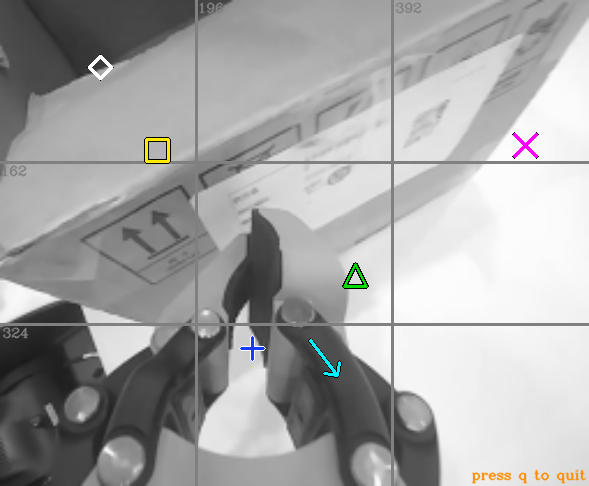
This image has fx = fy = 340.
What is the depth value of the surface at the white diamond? 33.0 centimeters
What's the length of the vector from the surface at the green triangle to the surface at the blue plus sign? 8.4 centimeters
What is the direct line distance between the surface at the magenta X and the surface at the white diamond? 40.5 centimeters
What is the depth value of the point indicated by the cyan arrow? 7.3 centimeters
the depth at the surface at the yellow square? 9.3 centimeters
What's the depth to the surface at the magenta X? 25.6 centimeters
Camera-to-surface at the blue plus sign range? 21.6 centimeters
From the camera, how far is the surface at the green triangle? 22.9 centimeters
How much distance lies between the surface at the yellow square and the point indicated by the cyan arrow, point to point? 7.7 centimeters
